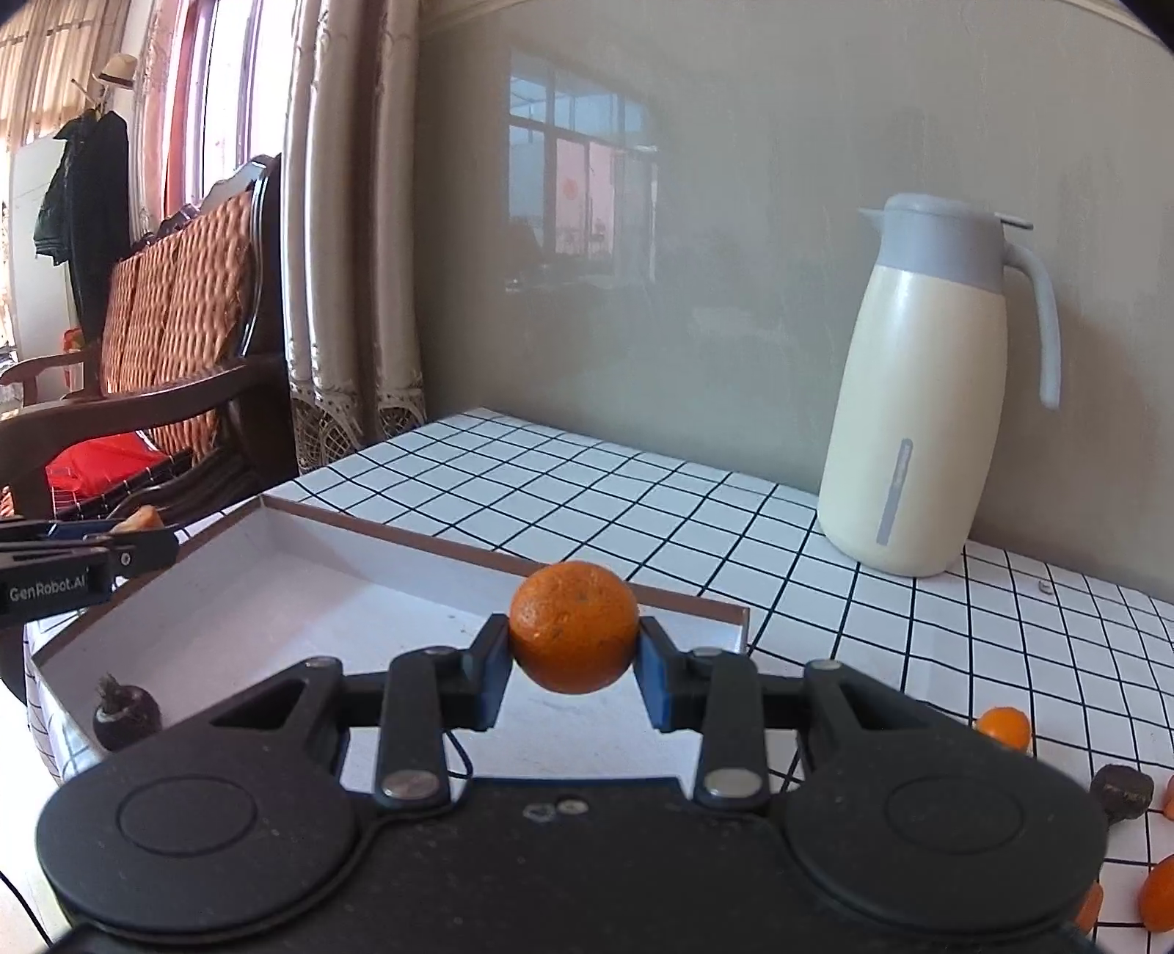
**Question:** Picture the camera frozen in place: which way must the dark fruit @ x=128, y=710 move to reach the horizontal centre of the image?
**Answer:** Right

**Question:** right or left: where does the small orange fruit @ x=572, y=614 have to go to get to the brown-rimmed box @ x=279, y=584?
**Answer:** Left

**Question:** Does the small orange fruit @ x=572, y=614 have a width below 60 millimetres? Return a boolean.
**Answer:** True

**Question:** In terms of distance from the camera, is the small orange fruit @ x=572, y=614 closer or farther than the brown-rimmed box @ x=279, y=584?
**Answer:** Closer

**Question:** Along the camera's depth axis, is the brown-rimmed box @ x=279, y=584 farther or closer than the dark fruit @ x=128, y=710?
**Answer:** Farther

